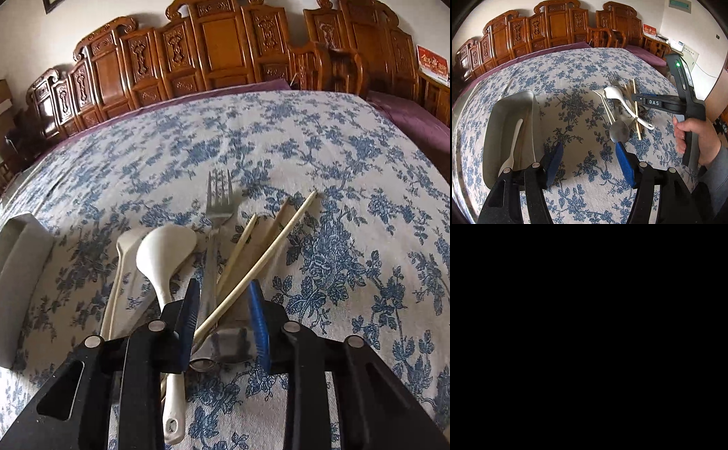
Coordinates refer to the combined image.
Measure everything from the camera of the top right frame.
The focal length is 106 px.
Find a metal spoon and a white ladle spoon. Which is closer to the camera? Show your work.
Metal spoon: at (619, 131), depth ≈ 21.1 cm
White ladle spoon: at (617, 96), depth ≈ 25.2 cm
Compare the depths: 21.1 < 25.2
Closer: metal spoon
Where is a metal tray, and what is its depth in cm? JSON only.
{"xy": [504, 110], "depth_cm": 21.1}
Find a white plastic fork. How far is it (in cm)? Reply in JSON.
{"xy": [513, 144], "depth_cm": 17.5}
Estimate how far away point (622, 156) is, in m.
0.096
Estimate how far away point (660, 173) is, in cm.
6.2
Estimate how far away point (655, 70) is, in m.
0.440
